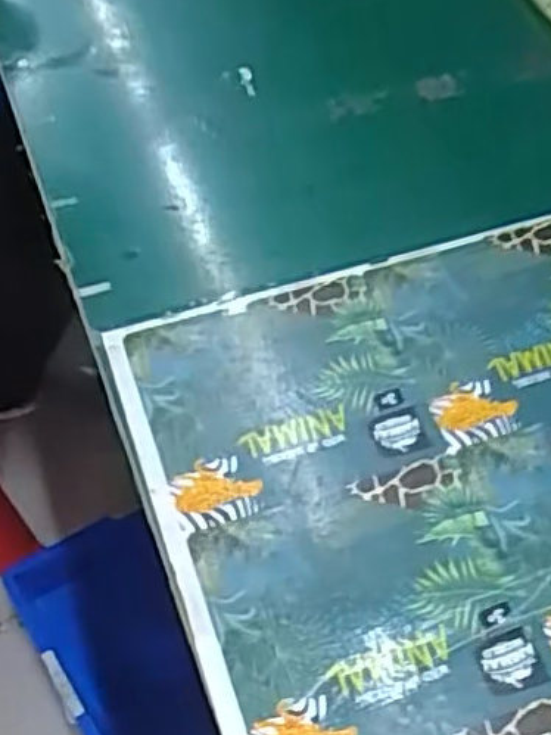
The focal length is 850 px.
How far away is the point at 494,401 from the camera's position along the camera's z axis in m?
0.465

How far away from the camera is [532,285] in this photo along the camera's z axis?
0.514 metres

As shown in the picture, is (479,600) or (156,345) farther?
(156,345)

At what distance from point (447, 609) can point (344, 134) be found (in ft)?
1.212

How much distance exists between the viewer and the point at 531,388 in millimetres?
467

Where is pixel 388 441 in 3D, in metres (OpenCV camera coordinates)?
(0.060, 0.039, 0.453)

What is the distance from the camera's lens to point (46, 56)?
717 millimetres

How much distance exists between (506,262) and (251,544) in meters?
0.242

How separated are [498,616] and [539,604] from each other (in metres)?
0.021

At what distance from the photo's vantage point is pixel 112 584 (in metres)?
1.214

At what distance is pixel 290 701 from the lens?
1.191ft

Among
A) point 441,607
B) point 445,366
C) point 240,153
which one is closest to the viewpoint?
point 441,607

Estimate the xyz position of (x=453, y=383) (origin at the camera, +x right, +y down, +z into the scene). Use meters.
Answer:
(0.099, 0.009, 0.472)

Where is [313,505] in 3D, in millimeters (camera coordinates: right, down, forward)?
(19, 71, 432)

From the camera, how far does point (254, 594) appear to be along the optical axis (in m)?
0.404

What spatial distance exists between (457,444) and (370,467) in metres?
0.049

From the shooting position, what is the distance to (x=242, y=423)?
0.472 m

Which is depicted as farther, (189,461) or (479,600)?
(189,461)

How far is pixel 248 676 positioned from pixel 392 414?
0.166 m

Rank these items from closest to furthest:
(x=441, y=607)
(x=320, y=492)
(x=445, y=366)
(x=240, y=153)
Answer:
(x=441, y=607) < (x=320, y=492) < (x=445, y=366) < (x=240, y=153)

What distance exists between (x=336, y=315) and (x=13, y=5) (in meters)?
0.440

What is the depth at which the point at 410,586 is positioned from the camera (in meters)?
0.394
